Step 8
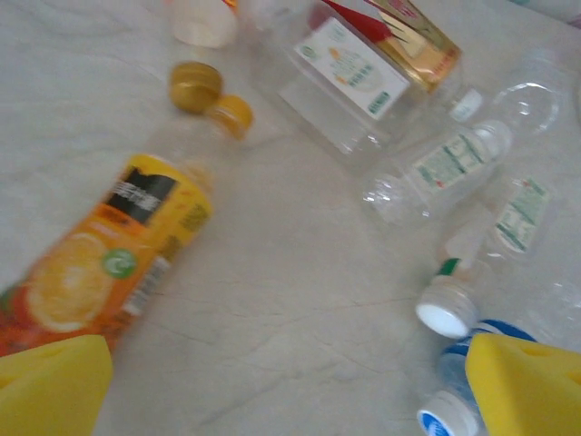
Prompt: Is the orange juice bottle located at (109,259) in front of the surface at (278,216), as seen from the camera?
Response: yes

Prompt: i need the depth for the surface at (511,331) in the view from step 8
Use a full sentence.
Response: In camera coordinates, the surface at (511,331) in the view from step 8 has a depth of 24.7 centimetres.

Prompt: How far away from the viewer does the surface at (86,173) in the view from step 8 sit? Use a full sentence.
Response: From the look of it, the surface at (86,173) in the view from step 8 is 24.8 centimetres from the camera.

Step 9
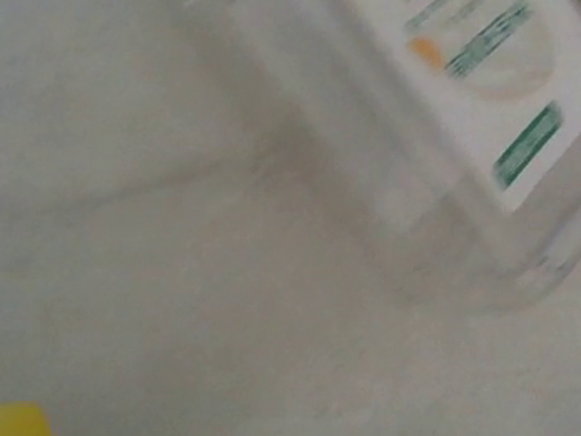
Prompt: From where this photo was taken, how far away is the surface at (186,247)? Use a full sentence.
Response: The surface at (186,247) sits 17.7 centimetres from the camera.

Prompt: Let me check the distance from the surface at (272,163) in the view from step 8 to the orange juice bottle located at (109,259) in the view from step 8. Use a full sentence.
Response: The orange juice bottle located at (109,259) in the view from step 8 lies at a distance from the surface at (272,163) in the view from step 8 of about 15.5 centimetres.

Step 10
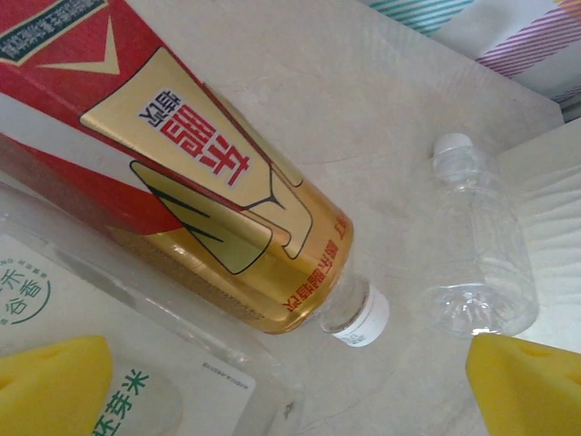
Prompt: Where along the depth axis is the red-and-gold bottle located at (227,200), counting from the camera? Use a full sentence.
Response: The distance from the camera to the red-and-gold bottle located at (227,200) comes out to 11.6 centimetres.

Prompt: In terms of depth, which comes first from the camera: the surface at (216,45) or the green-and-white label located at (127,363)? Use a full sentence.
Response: For the surface at (216,45) versus the green-and-white label located at (127,363), closer to the camera is the green-and-white label located at (127,363).

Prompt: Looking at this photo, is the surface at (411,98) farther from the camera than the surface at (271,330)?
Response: yes

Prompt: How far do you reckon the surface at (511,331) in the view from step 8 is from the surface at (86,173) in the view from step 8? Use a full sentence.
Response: The Euclidean distance from the surface at (511,331) in the view from step 8 to the surface at (86,173) in the view from step 8 measures 31.7 centimetres.

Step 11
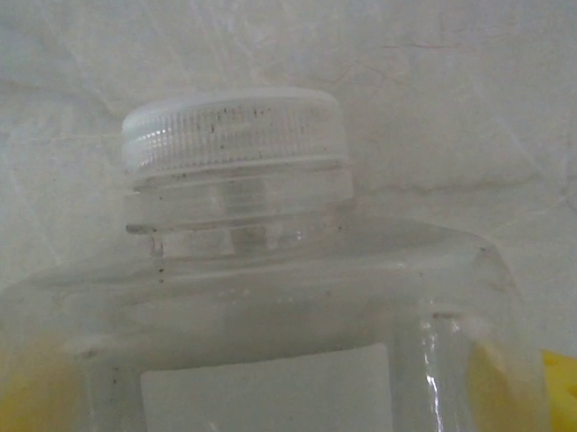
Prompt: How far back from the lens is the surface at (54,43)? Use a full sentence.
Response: The range from the camera to the surface at (54,43) is 9.9 centimetres.

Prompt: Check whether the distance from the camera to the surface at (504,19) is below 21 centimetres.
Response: yes

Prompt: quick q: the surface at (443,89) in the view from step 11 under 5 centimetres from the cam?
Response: no

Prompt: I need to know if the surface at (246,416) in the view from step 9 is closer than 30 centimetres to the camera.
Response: yes

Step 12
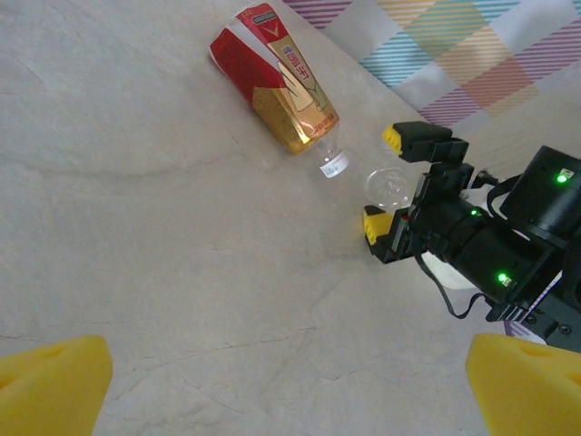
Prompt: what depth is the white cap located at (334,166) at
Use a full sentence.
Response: The camera sees the white cap located at (334,166) at a depth of 37.9 centimetres.

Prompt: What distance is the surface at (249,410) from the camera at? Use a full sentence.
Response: The depth of the surface at (249,410) is 27.9 centimetres.

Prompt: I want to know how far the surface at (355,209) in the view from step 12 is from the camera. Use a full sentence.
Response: The distance from the camera to the surface at (355,209) in the view from step 12 comes out to 44.8 centimetres.

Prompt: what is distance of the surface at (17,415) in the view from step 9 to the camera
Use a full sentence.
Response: The surface at (17,415) in the view from step 9 is at a depth of 9.2 centimetres.

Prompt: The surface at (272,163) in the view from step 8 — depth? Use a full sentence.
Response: The camera is separated from the surface at (272,163) in the view from step 8 by 29.6 centimetres.

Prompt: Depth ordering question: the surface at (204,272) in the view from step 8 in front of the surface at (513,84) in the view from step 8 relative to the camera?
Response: yes

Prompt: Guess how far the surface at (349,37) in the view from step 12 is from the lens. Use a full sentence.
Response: The scene depth at the surface at (349,37) in the view from step 12 is 54.1 centimetres.

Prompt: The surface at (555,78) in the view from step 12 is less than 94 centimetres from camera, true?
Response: yes

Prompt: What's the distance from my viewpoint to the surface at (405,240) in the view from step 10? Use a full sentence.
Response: The surface at (405,240) in the view from step 10 has a depth from the camera of 25.7 centimetres.

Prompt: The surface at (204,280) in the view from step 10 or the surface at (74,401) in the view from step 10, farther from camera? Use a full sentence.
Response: Depth comparison of the surface at (204,280) in the view from step 10 and the surface at (74,401) in the view from step 10: the farther is the surface at (204,280) in the view from step 10.

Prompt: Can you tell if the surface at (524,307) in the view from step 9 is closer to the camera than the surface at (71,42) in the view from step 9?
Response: no

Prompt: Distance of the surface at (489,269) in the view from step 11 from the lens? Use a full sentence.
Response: The photo places the surface at (489,269) in the view from step 11 at a depth of 12.1 centimetres.

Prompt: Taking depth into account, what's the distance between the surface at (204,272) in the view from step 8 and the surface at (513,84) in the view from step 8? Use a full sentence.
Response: The surface at (204,272) in the view from step 8 and the surface at (513,84) in the view from step 8 sit about 33.3 centimetres from each other.

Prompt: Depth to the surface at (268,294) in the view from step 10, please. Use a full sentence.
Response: The surface at (268,294) in the view from step 10 is at a depth of 13.0 centimetres.

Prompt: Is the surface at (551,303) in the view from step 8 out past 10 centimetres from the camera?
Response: yes

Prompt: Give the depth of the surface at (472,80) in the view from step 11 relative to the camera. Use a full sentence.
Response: Along the camera's viewing axis, the surface at (472,80) in the view from step 11 is 11.6 centimetres out.

